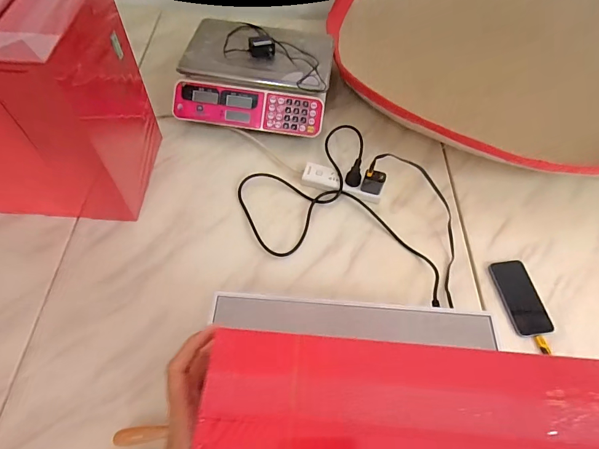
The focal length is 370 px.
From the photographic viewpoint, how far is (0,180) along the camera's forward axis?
29.90 inches

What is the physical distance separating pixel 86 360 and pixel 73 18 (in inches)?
20.69

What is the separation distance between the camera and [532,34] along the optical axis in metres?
1.152

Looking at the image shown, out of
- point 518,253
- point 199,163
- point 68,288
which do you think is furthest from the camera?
point 199,163

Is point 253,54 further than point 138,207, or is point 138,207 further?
point 253,54

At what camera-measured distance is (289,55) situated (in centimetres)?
89.8

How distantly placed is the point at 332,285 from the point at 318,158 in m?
0.299

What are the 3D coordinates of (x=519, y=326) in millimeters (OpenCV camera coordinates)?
(403, 188, 682)

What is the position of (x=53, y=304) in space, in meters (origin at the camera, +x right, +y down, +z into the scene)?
(-0.441, 0.144, 0.669)

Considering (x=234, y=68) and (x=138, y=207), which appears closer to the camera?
(x=138, y=207)

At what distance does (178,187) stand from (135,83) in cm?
22.3

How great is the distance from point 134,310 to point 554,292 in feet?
2.601

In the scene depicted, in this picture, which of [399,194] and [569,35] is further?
[569,35]

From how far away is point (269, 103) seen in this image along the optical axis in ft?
2.792

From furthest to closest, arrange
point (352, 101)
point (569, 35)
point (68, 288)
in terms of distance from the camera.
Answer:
point (569, 35)
point (352, 101)
point (68, 288)

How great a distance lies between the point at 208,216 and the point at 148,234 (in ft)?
0.405

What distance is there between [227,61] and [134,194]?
38.2cm

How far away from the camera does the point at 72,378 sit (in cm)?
60.3

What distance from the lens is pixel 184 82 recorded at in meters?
0.851

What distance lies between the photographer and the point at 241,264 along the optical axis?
0.720 m

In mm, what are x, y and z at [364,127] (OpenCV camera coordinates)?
(165, -248, 946)

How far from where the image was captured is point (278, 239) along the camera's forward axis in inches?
29.37

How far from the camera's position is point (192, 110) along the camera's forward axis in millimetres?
864
